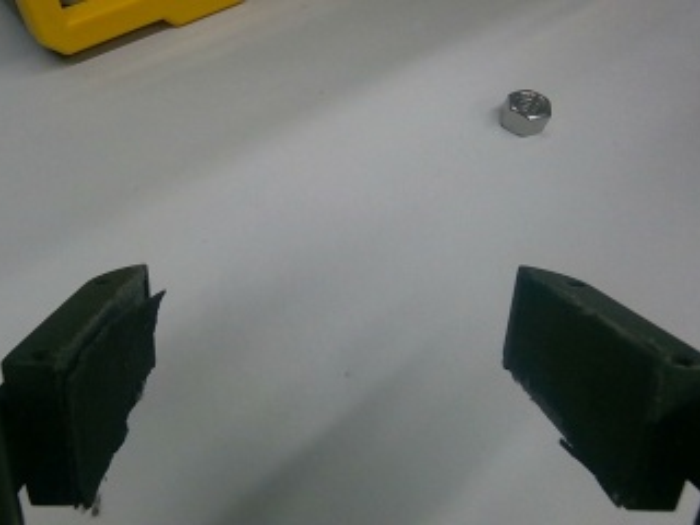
i wonder if the nut at (526, 110) is wider than 5 centimeters
Return a boolean.

False

How far into the scene is the nut at (526, 110), counting from the camera? [centimetres]

23.7 centimeters.

